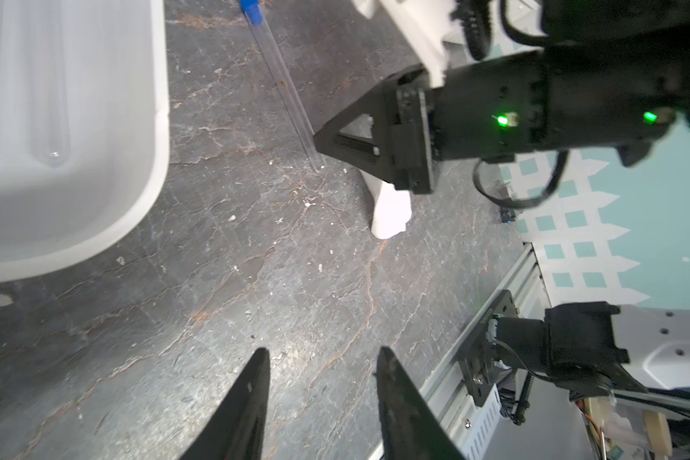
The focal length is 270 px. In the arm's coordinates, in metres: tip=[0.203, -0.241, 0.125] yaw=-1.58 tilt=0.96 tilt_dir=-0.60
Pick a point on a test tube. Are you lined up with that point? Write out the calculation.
Test tube: pixel (250, 4)
Spot straight below the gripper: (212, 330)
Gap right in the image ≈ 0.004 m
Gap up in the image ≈ 0.259 m
Image right, in the arm's axes = (cos(yaw), sin(yaw)) = (cos(-1.58), sin(-1.58)) = (-0.009, -1.000)
Image up, in the arm's axes = (-sin(yaw), cos(yaw)) = (1.000, -0.009)
Move = gap right · image right + gap up · image up = 0.004 · (-0.009, -1.000) + 0.259 · (1.000, -0.009) = (0.259, -0.006) m
Goal = tip + move = (0.203, -0.241) + (0.259, -0.006) = (0.462, -0.247) m
Distance to move = √(0.259² + (-0.006)²) = 0.259 m
Lined up (within 0.02 m)? 0.259 ≥ 0.02, so no
